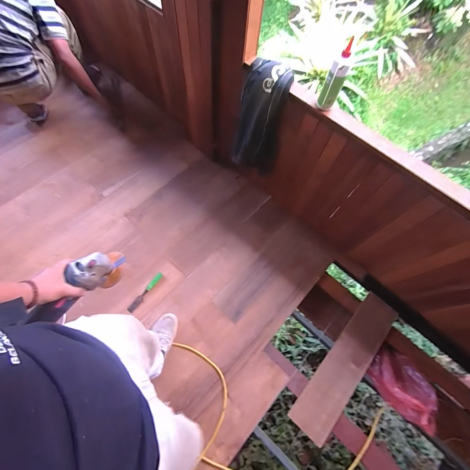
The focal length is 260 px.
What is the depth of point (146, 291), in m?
1.289
